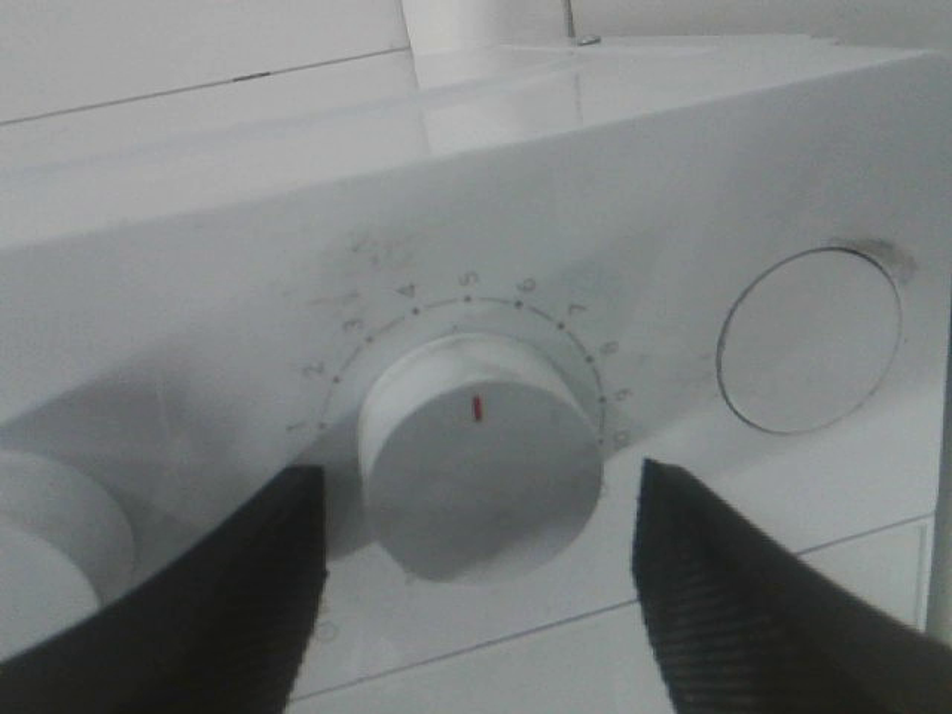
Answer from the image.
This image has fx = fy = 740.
the flat round white disc at (x=811, y=342) width (real) = 3.6 centimeters
distance from camera to the flat round white disc at (x=811, y=342) = 13.4 centimeters
